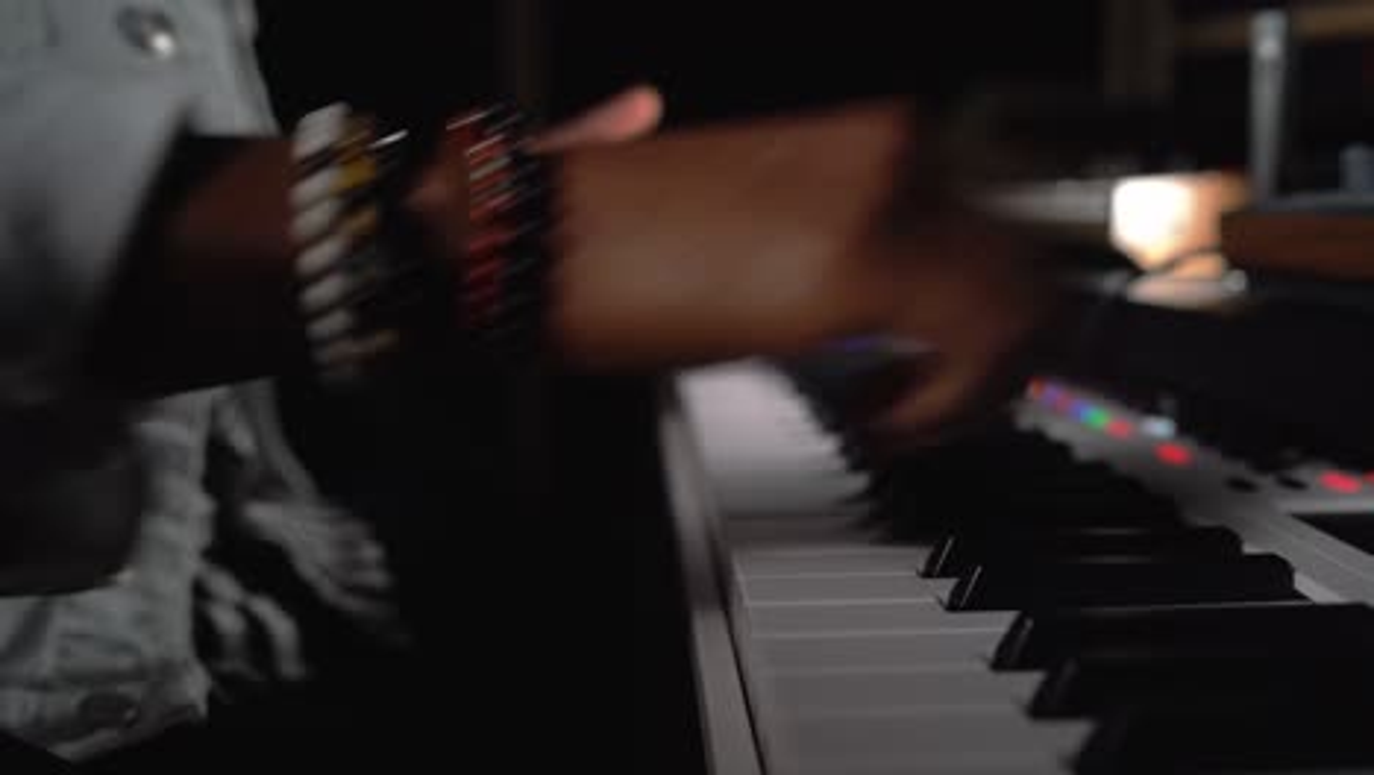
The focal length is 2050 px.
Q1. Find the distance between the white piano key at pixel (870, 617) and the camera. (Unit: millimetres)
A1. 483

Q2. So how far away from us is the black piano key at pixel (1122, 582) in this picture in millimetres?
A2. 487

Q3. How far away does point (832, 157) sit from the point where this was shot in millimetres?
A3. 483

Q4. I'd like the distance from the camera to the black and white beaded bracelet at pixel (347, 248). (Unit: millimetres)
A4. 455

